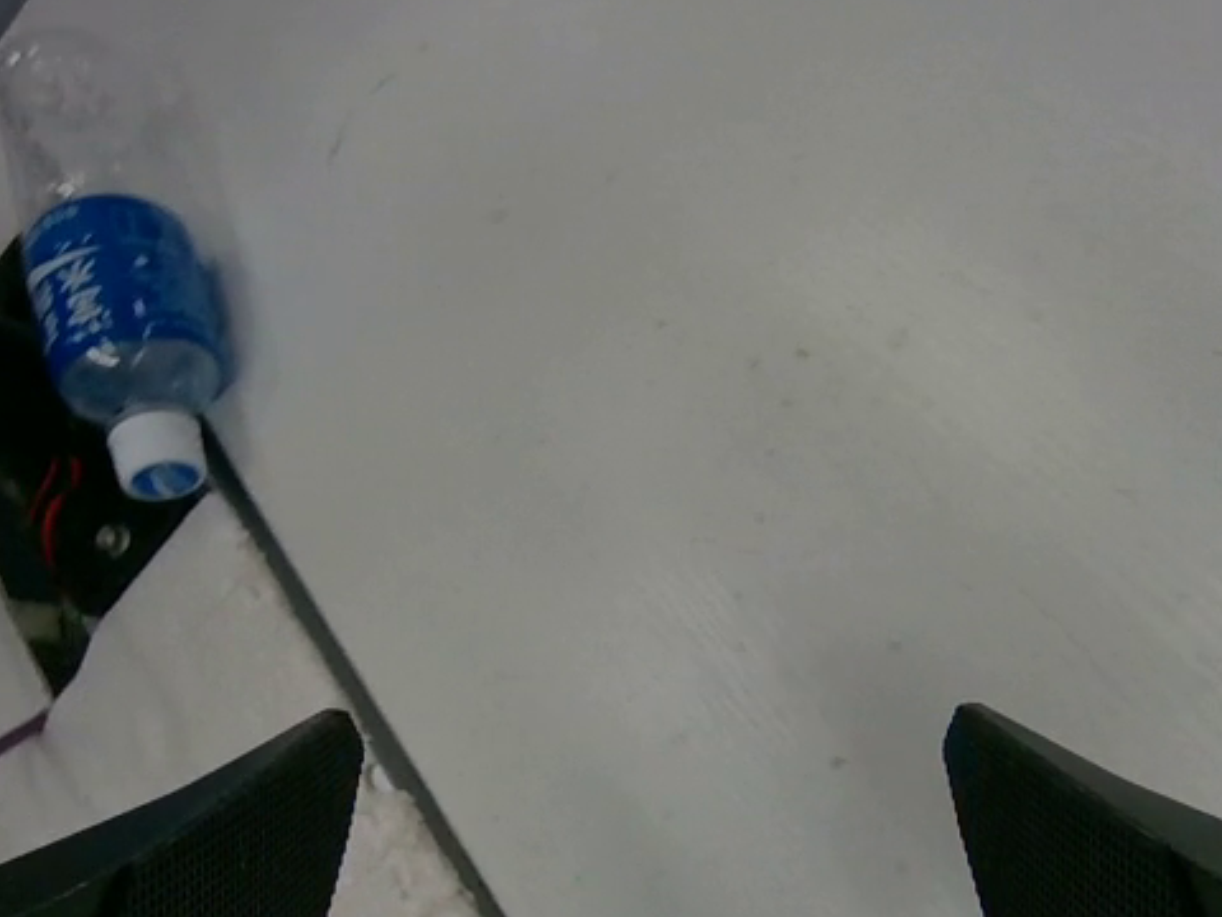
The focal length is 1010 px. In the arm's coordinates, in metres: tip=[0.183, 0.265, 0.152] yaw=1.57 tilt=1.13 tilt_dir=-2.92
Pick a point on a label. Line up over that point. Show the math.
Label: at (118, 276)
Where the gripper would land: (881, 745)
Offset right in the image ≈ -0.260 m
Offset up in the image ≈ 0.174 m
Image right, in the arm's axes = (cos(yaw), sin(yaw)) = (cos(1.57), sin(1.57)) = (0.001, 1.000)
Image up, in the arm's axes = (-sin(yaw), cos(yaw)) = (-1.000, 0.001)
Move = offset right * image right + offset up * image up = -0.260 * (0.001, 1.000) + 0.174 * (-1.000, 0.001) = (-0.174, -0.260) m
New position = tip + move = (0.183, 0.265) + (-0.174, -0.260) = (0.009, 0.005) m
Distance to move = sqrt((-0.174)^2 + (-0.260)^2) = 0.313 m
Lined up before the move (within 0.02 m)? 0.313 >= 0.02, so no
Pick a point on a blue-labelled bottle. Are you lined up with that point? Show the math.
Blue-labelled bottle: at (95, 131)
Where the gripper would land: (881, 745)
Offset right in the image ≈ -0.330 m
Offset up in the image ≈ 0.275 m
Image right, in the arm's axes = (cos(yaw), sin(yaw)) = (cos(1.57), sin(1.57)) = (0.001, 1.000)
Image up, in the arm's axes = (-sin(yaw), cos(yaw)) = (-1.000, 0.001)
Move = offset right * image right + offset up * image up = -0.330 * (0.001, 1.000) + 0.275 * (-1.000, 0.001) = (-0.275, -0.330) m
New position = tip + move = (0.183, 0.265) + (-0.275, -0.330) = (-0.092, -0.065) m
Distance to move = sqrt((-0.275)^2 + (-0.330)^2) = 0.430 m
Lined up (within 0.02 m)? 0.430 >= 0.02, so no
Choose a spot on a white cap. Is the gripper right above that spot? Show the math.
White cap: at (159, 454)
Where the gripper would land: (881, 745)
Offset right in the image ≈ -0.250 m
Offset up in the image ≈ 0.108 m
Image right, in the arm's axes = (cos(yaw), sin(yaw)) = (cos(1.57), sin(1.57)) = (0.001, 1.000)
Image up, in the arm's axes = (-sin(yaw), cos(yaw)) = (-1.000, 0.001)
Move = offset right * image right + offset up * image up = -0.250 * (0.001, 1.000) + 0.108 * (-1.000, 0.001) = (-0.108, -0.250) m
New position = tip + move = (0.183, 0.265) + (-0.108, -0.250) = (0.075, 0.015) m
Distance to move = sqrt((-0.108)^2 + (-0.250)^2) = 0.272 m
Lined up (within 0.02 m)? 0.272 >= 0.02, so no
